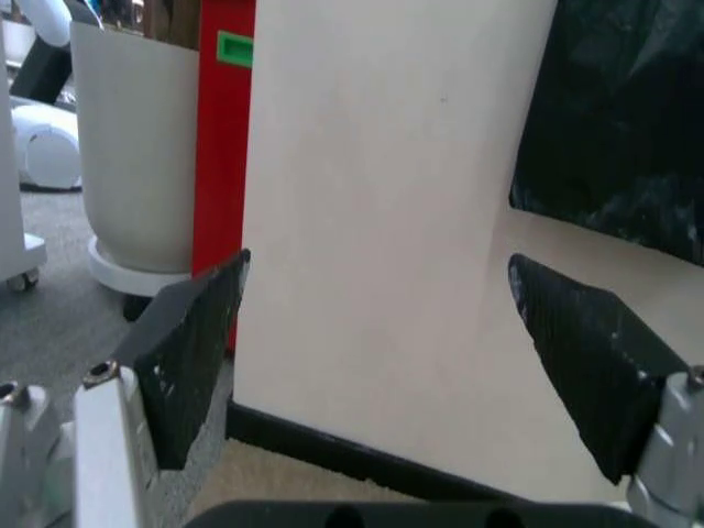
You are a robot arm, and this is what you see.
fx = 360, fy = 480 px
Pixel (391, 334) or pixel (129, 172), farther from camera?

pixel (129, 172)

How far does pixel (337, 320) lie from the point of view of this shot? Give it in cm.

~57.5 centimeters

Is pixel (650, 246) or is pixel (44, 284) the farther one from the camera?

pixel (44, 284)

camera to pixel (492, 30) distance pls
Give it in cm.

~44.9 centimeters

